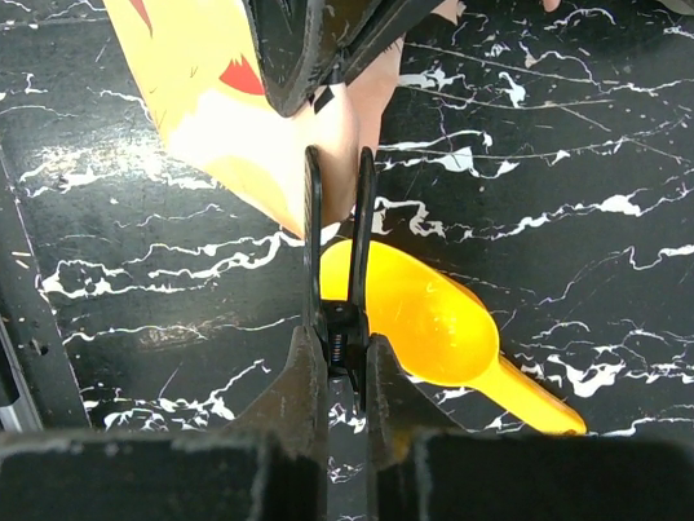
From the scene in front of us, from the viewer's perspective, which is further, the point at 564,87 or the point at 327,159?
the point at 564,87

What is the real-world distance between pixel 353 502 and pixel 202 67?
317 millimetres

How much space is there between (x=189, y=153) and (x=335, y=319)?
9.6cm

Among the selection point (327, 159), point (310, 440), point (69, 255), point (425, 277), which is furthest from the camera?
point (69, 255)

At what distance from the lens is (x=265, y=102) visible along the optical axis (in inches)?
6.60

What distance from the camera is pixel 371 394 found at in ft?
0.32

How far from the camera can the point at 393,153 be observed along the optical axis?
0.29 m

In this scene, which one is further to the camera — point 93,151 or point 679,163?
point 679,163

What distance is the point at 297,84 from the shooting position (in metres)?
0.13

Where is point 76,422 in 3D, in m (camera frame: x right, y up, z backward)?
(-0.189, -0.113, -0.351)

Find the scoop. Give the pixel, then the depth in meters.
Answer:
(437, 339), 0.309 meters

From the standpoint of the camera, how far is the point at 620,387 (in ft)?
1.17

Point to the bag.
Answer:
(199, 80)

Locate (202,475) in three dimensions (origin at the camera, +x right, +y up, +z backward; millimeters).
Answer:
(-10, -14, -33)

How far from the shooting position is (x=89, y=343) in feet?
1.04

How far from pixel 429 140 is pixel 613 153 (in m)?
0.11

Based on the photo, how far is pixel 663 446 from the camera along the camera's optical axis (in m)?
0.03

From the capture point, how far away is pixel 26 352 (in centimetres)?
33.5

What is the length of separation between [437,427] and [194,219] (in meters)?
0.25
